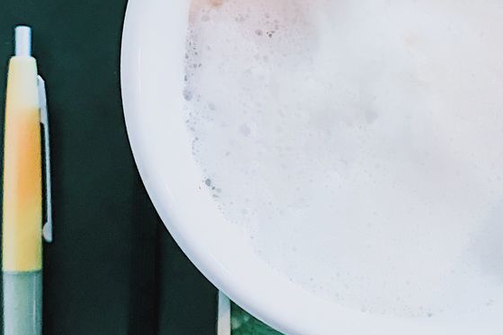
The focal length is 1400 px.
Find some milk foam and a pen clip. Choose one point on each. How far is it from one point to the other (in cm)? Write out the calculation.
Milk foam: at (418, 72), depth ≈ 32.8 cm
Pen clip: at (48, 163), depth ≈ 37.1 cm
Offset in the image plane ≈ 10.1 cm
Depth offset = 37.1 - 32.8 = 4.3 cm
Distance = √(offset in the image plane² + depth offset²) = √(10.1² + 4.3²) = 11.0 cm
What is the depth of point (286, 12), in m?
0.332
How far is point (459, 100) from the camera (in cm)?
33.0
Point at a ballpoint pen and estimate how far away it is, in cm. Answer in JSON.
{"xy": [24, 281], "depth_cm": 37.1}
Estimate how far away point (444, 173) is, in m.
0.332
